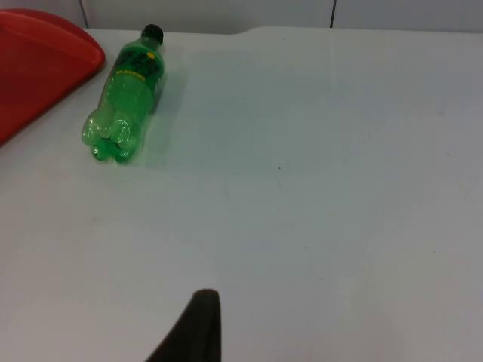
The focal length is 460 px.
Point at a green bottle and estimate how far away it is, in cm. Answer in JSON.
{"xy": [113, 131], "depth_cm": 50.5}
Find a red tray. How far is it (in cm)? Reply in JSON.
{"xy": [49, 56], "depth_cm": 67.1}
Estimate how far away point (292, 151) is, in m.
0.544
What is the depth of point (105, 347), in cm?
39.3
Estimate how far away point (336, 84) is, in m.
0.627
